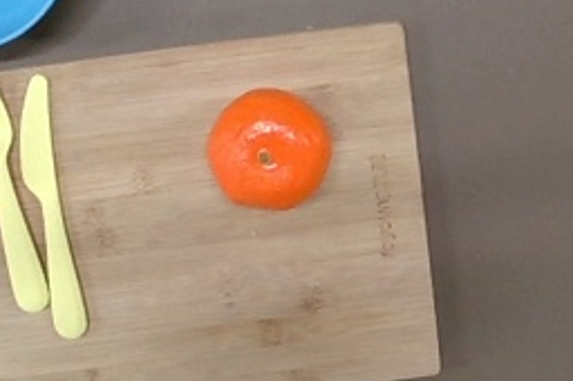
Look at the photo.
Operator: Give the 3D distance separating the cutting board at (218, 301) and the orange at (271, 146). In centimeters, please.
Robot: roughly 13.2 cm
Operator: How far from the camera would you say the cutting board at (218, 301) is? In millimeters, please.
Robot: roughly 574 mm
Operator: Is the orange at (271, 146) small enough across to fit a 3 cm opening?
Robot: no
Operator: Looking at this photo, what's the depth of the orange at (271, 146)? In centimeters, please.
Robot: roughly 50.4 cm
